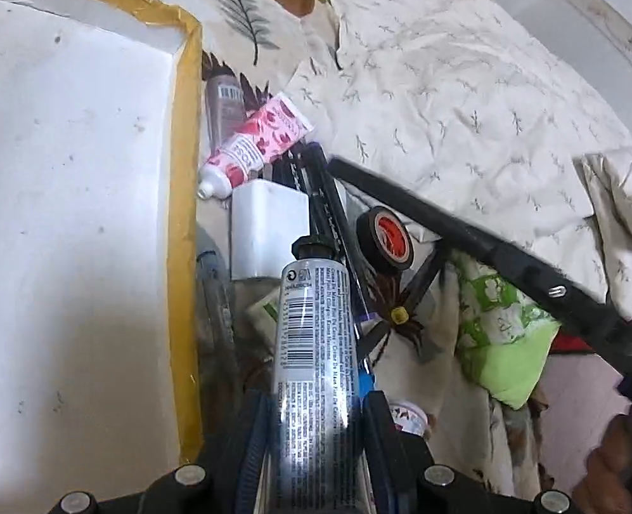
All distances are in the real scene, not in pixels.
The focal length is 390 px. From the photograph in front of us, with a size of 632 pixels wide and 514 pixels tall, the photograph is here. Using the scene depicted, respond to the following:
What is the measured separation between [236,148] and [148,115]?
0.061 meters

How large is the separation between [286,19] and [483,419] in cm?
48.5

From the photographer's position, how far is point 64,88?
176 millimetres

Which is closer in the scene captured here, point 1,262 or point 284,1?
point 1,262

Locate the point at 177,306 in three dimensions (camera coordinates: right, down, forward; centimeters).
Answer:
(-6.0, 2.1, 16.0)

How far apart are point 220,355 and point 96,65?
0.197 m

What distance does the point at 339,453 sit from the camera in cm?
10.1

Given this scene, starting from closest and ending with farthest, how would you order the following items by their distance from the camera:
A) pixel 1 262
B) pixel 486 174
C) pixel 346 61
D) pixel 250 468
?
pixel 250 468
pixel 1 262
pixel 486 174
pixel 346 61

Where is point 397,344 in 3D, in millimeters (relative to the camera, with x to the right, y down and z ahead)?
(67, 70, 304)

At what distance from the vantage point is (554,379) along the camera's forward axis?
1.337 feet

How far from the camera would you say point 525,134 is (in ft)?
1.195

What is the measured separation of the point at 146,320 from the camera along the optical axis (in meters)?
0.170

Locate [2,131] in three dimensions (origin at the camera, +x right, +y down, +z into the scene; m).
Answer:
(-0.158, -0.069, 0.142)

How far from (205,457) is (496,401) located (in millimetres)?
408

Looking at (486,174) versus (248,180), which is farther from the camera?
(486,174)

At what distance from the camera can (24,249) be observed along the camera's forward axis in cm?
13.8

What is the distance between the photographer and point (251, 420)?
96 mm

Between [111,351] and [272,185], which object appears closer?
[111,351]

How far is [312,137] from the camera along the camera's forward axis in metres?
0.308

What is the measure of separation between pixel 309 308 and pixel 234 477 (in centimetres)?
6.5

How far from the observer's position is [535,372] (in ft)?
1.238

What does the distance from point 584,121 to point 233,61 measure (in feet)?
1.373

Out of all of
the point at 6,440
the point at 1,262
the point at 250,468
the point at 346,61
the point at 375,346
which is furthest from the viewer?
the point at 346,61
